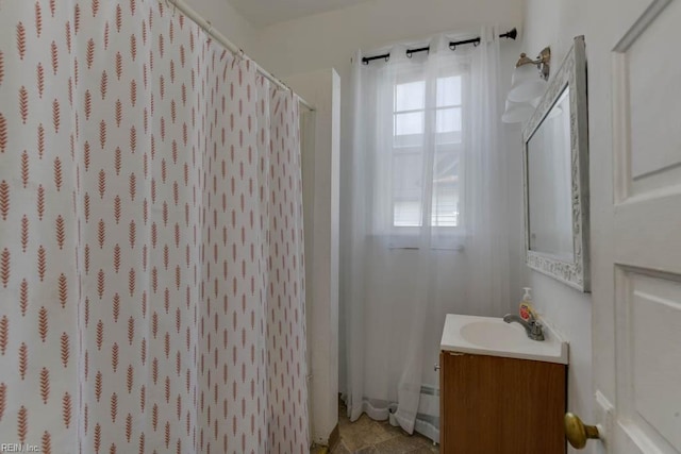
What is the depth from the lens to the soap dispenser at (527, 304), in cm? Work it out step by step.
Opposite edges: (523, 288), (528, 321)
Physical size across the view ≈ 15.4 cm
Apparent size = √((528 - 523)² + (321 - 288)²) = 33 px
Focal length ≈ 300 px
Depth = focal length × physical size / apparent size = 300 × 15.4 / 33 = 140.0 cm
